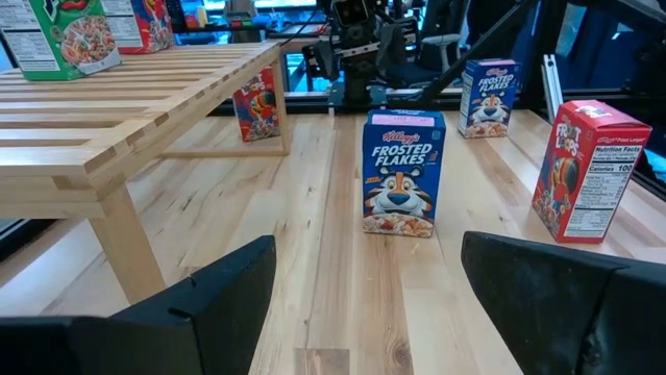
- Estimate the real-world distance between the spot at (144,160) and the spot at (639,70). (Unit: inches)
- 37.0 inches.
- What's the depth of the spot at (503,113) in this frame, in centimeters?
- 58.4 centimeters.
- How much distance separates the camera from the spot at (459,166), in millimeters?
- 513 millimeters.
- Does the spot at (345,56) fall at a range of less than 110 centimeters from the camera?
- Yes.
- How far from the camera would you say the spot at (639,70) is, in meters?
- 0.701 meters.
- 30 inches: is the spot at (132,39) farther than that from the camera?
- No.
